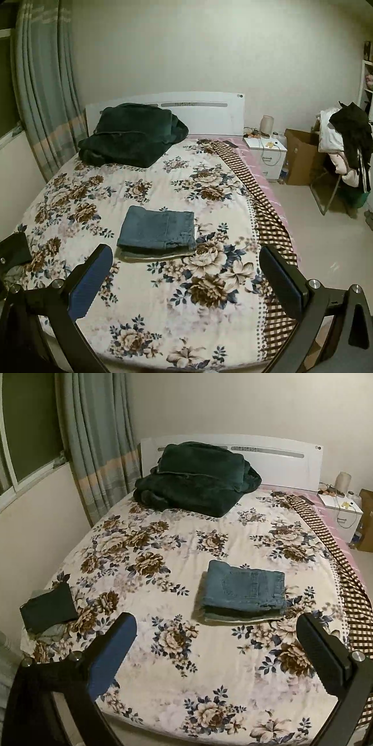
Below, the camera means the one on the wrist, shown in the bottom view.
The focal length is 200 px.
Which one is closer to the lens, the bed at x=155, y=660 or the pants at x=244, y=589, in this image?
The bed.
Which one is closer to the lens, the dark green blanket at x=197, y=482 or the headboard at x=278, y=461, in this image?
The dark green blanket.
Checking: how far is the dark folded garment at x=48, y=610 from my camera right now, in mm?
684 millimeters.
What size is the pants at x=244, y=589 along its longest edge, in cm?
32.6 centimeters.
